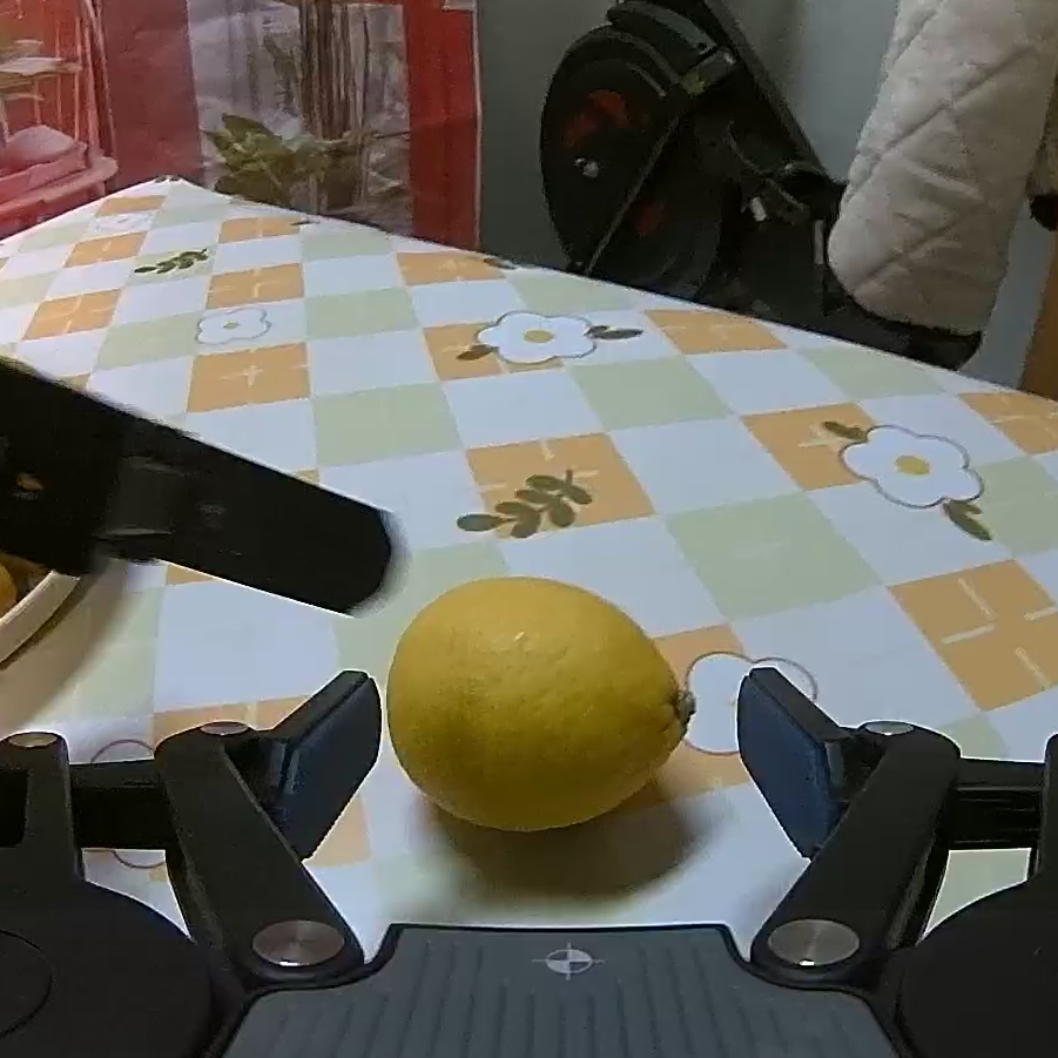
[request] Advising a photographer using on-camera flash on two matching objects: which risks being underexposed, the lemon at column 536, row 707 or the exercise bike at column 686, row 182?
[reply] the exercise bike
[request] Suppose the wrist-camera picture is spun 180 degrees. Of the exercise bike at column 686, row 182 or the lemon at column 536, row 707, which ends up closer to the image's bottom?
[reply] the exercise bike
